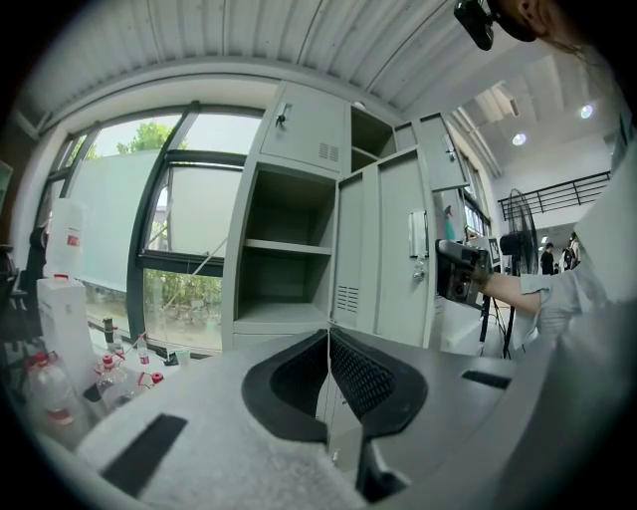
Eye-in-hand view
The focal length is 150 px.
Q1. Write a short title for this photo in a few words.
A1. Open lockers beside a window

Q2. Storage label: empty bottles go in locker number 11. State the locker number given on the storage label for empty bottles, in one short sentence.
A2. Empty bottles go in locker number 11.

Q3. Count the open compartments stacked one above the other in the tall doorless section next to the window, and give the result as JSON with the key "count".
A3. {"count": 2}

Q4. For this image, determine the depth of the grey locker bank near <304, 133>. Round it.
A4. Its depth is about 41 cm.

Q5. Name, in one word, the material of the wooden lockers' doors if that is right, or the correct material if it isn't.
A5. Metal

